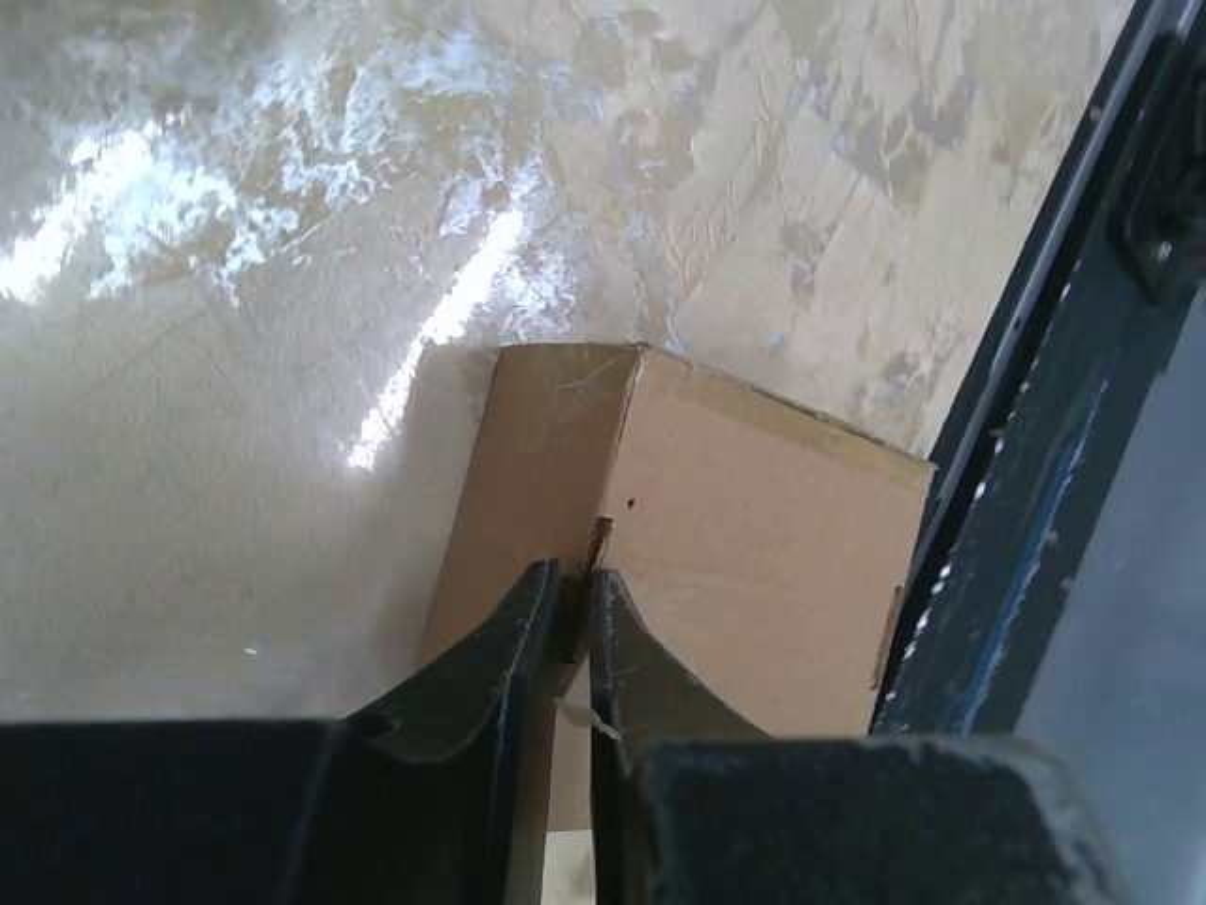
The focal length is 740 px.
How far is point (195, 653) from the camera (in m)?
0.162
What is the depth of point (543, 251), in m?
0.198
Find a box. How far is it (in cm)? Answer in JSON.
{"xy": [764, 519], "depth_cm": 16.9}
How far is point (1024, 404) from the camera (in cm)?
35.1
